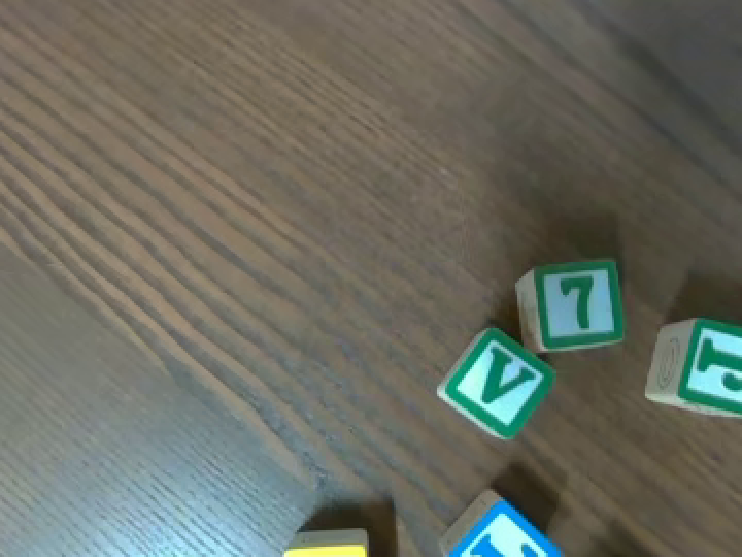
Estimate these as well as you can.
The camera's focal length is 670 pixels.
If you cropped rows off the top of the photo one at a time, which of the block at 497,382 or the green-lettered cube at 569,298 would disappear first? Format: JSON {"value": "the green-lettered cube"}
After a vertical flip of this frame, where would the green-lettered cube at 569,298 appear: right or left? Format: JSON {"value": "right"}
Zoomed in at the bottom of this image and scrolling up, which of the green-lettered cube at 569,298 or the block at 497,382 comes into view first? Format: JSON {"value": "the block"}
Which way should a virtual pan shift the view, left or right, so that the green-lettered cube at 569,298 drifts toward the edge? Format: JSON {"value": "left"}
